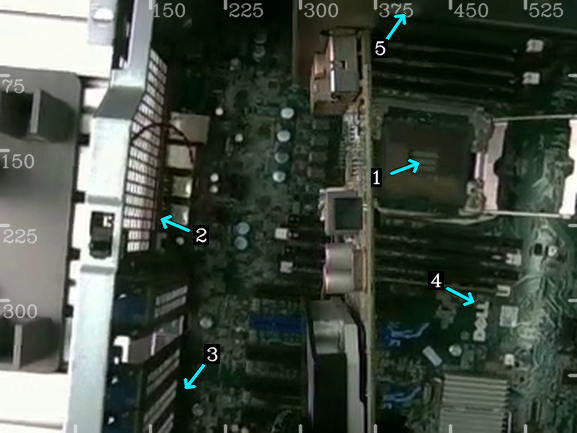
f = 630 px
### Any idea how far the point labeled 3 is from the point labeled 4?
19.8 cm.

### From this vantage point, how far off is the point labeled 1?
41.3 cm.

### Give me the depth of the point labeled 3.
41.5 cm.

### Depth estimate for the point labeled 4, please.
41.0 cm.

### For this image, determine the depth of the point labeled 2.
39.8 cm.

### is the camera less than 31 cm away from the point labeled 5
No.

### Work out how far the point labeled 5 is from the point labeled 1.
9.8 cm.

